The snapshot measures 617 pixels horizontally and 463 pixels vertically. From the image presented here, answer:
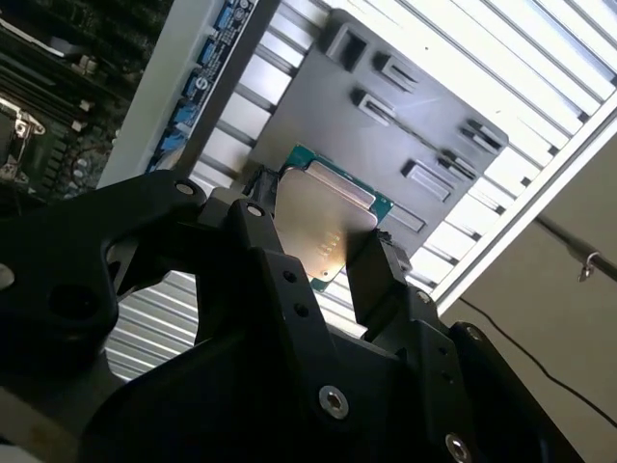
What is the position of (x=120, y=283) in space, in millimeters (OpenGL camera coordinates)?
(-43, -12, -87)

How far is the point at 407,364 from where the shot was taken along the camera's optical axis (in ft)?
0.293

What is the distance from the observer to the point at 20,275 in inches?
2.37

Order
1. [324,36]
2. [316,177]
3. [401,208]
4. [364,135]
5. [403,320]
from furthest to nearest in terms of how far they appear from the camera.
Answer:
[401,208] > [364,135] > [324,36] > [316,177] > [403,320]

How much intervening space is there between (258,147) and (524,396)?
0.331 metres

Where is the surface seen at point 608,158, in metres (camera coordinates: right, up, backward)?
(1.019, 0.244, -1.276)

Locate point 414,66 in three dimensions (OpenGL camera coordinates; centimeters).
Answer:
(9.6, 14.9, -34.2)

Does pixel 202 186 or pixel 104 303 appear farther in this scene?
pixel 202 186

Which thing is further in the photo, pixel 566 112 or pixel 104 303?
pixel 566 112

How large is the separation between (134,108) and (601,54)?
41.9 centimetres

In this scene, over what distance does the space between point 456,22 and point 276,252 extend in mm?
352

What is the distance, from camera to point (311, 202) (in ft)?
0.462

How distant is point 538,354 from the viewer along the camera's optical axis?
1.645 meters

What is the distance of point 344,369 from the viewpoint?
0.070 meters

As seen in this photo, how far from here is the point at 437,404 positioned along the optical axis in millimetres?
74

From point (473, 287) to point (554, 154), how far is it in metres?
1.168

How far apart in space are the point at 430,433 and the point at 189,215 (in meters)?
0.075

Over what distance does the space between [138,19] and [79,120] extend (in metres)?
0.100

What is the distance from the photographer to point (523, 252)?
140.0 centimetres

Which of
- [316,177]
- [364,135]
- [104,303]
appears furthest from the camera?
[364,135]

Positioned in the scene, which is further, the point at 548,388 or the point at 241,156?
the point at 548,388

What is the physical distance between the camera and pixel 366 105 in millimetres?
344

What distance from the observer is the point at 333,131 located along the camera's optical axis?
376 mm
